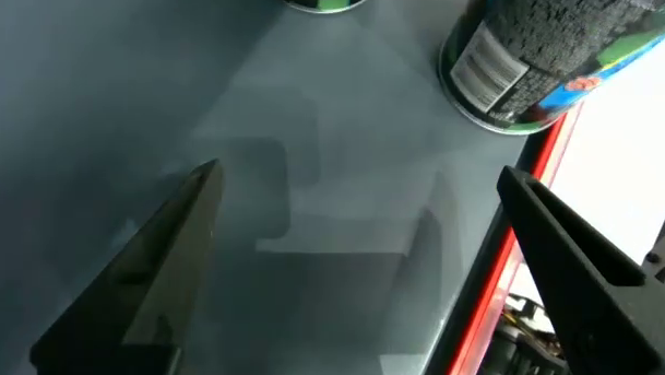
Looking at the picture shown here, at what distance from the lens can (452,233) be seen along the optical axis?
0.506 feet

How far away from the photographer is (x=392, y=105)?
0.173 m

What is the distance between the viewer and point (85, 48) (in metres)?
0.182

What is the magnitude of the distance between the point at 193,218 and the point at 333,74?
0.352 feet

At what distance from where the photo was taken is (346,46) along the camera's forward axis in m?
0.183

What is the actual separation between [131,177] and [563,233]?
0.548ft

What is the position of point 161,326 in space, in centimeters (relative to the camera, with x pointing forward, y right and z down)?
(8.0, -3.9, 3.2)

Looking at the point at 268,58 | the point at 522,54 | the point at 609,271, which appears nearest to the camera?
the point at 609,271

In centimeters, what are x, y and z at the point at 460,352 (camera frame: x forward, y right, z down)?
(13.9, 5.1, 6.6)

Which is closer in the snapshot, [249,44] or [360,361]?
[360,361]

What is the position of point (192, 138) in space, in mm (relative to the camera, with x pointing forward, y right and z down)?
(167, -65, -23)

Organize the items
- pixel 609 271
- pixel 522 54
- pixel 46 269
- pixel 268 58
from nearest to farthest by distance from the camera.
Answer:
pixel 609 271
pixel 522 54
pixel 46 269
pixel 268 58

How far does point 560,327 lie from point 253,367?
0.353ft

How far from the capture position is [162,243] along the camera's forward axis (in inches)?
3.63

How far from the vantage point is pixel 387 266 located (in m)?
0.150

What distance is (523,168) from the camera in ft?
0.536

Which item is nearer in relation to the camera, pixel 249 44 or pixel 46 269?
pixel 46 269

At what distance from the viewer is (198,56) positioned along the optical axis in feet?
0.593

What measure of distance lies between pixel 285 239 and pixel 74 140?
11.0cm

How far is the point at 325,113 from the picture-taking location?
0.172 meters

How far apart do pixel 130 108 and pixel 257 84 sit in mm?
61

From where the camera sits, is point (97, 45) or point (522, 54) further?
point (97, 45)

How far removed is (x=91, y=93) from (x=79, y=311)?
0.140 metres
